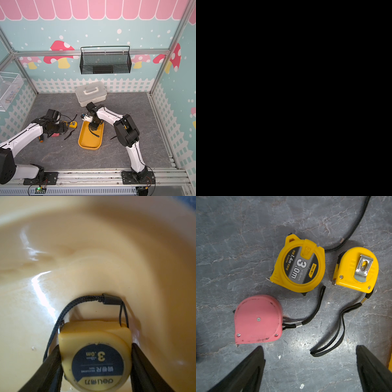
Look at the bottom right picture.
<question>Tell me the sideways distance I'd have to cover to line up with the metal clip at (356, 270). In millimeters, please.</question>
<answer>Something like 63 millimeters to the right.</answer>
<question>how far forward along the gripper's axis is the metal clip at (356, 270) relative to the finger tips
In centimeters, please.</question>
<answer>Around 7.8 centimeters forward.</answer>
